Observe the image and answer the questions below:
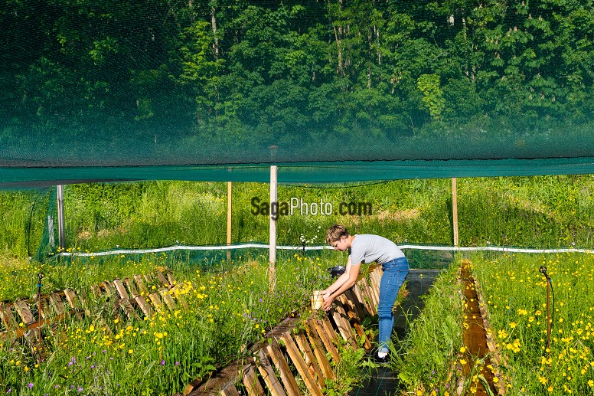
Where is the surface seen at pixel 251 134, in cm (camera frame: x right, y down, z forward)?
(-41, -57, 609)

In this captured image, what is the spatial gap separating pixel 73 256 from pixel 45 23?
531 centimetres

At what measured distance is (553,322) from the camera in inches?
205

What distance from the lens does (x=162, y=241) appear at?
13280mm

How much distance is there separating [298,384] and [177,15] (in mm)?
2801

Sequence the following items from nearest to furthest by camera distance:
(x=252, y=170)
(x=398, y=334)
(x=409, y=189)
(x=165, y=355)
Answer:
(x=165, y=355) < (x=398, y=334) < (x=252, y=170) < (x=409, y=189)

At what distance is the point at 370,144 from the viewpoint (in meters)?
6.11

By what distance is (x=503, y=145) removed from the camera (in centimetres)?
626

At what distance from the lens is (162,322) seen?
4471 mm

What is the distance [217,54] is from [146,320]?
6.95 feet

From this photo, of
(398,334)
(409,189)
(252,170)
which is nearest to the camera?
(398,334)

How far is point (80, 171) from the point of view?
8.37m

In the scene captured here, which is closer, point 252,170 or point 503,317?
point 503,317

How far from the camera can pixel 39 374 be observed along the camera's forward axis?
359 cm

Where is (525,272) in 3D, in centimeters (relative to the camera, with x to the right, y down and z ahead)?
(256, 83, 747)

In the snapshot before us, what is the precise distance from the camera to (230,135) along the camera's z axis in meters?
6.08

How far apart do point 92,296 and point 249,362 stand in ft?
9.07

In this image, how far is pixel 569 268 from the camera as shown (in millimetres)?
7906

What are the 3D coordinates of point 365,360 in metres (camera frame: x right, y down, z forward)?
(0.59, 1.40, 5.78)

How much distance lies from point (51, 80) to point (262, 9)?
1791 millimetres

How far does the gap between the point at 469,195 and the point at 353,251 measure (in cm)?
833

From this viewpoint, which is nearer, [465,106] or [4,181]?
[465,106]

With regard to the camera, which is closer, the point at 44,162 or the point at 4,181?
the point at 44,162
